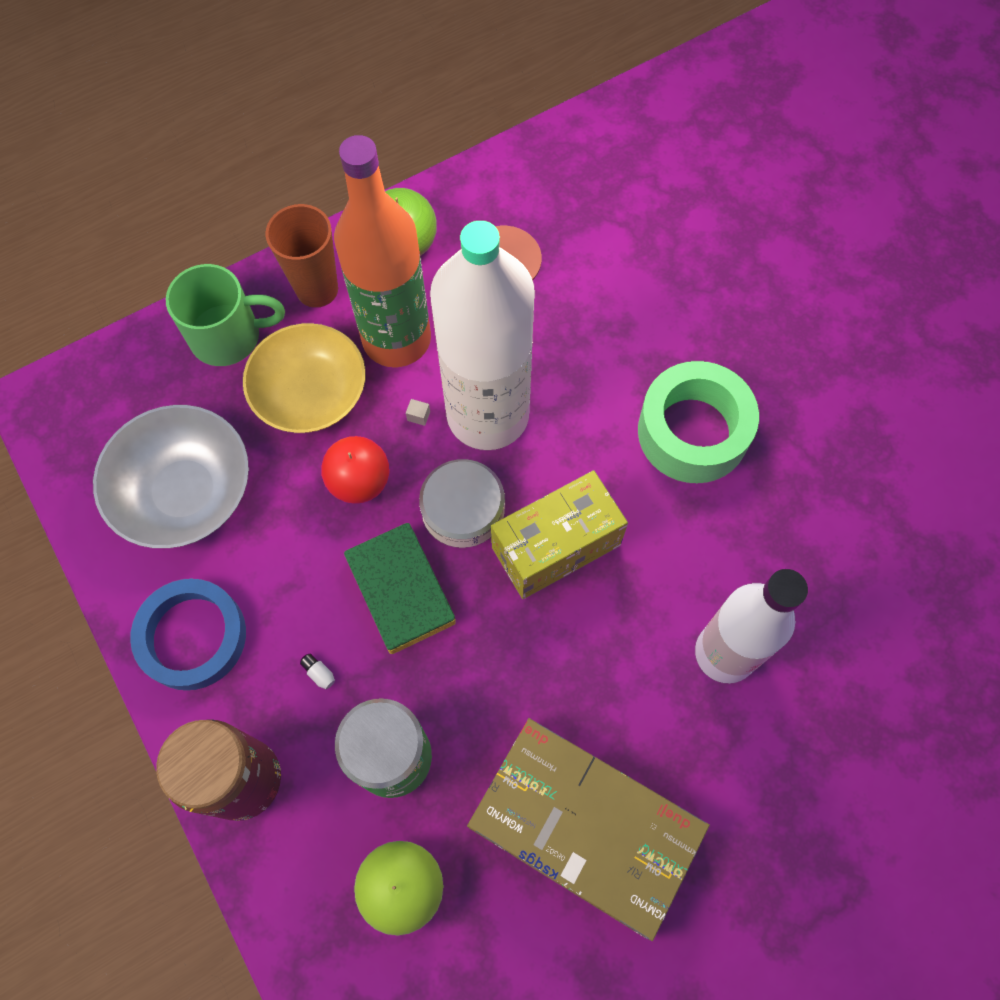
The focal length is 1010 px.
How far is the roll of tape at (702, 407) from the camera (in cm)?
104.3
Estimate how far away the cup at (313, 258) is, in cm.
107.9
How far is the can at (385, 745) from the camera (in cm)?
81.7
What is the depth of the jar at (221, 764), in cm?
75.8
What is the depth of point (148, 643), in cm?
96.6
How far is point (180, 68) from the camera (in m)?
2.01
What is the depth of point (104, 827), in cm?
150.2
